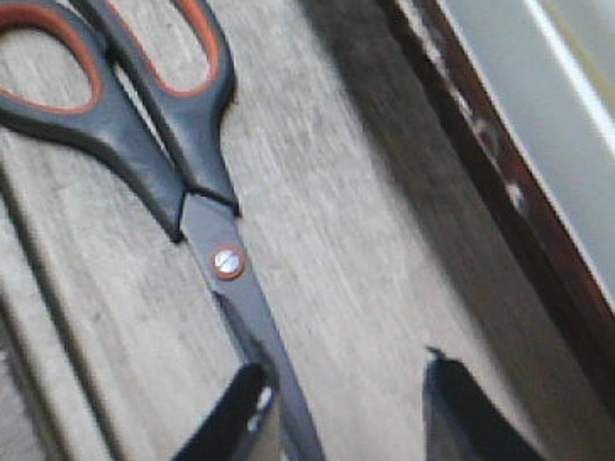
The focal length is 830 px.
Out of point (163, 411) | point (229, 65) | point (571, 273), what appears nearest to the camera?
point (571, 273)

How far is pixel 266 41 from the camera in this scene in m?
0.289

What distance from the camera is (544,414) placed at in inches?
10.49

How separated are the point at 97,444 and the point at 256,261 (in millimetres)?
81

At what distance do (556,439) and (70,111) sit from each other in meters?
0.184

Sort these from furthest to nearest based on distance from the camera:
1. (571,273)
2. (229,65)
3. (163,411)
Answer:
1. (229,65)
2. (163,411)
3. (571,273)

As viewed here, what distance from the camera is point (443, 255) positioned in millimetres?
277

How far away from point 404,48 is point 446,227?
0.087 m

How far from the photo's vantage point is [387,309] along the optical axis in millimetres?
268

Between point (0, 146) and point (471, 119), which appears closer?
point (471, 119)

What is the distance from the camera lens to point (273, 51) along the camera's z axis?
0.289 metres

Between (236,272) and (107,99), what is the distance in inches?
2.64

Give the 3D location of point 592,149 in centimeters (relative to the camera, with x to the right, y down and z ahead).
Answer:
(6.1, -1.7, 17.5)

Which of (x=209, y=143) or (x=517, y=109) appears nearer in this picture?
(x=517, y=109)

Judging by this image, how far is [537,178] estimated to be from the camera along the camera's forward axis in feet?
0.639

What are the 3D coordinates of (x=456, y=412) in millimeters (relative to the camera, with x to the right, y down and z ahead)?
(18, 21, 98)

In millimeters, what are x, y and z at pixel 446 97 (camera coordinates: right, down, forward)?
(34, -33, 202)

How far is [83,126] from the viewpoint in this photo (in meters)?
0.257

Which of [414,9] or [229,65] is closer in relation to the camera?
[414,9]

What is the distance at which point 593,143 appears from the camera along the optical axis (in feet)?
0.571

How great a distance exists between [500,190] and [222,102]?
110 mm

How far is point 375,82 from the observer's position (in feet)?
0.958
